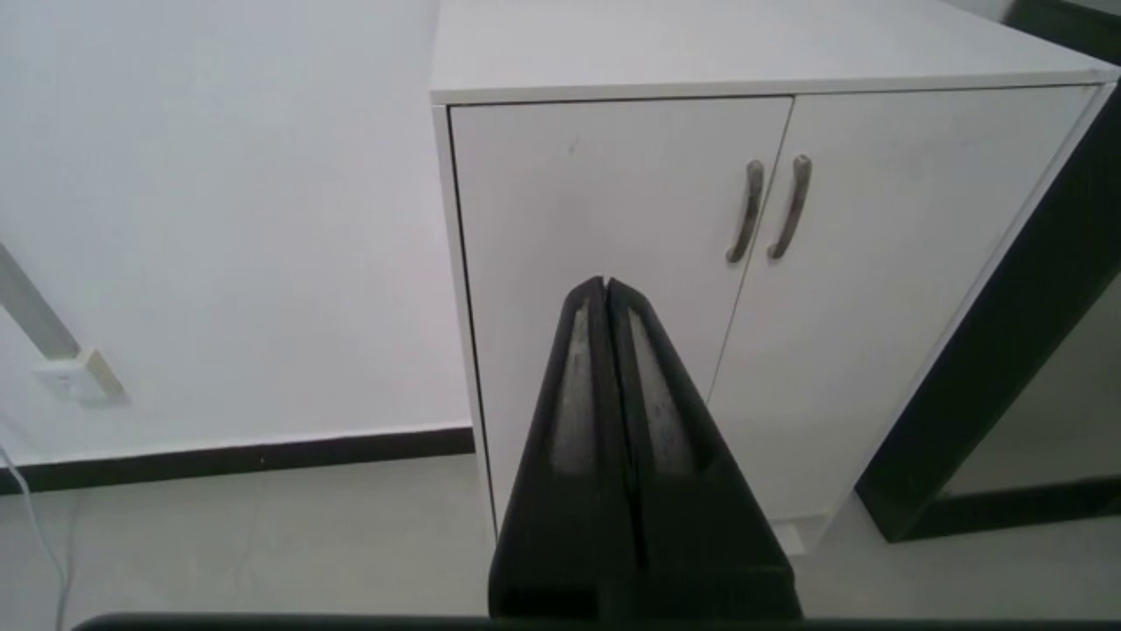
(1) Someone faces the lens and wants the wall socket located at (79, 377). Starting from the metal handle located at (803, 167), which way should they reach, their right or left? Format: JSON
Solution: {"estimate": "right"}
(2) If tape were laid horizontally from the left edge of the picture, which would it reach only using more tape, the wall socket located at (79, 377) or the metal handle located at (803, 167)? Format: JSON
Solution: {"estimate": "the metal handle"}
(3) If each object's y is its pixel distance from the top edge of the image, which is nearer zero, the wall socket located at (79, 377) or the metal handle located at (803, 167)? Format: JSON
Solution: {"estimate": "the metal handle"}
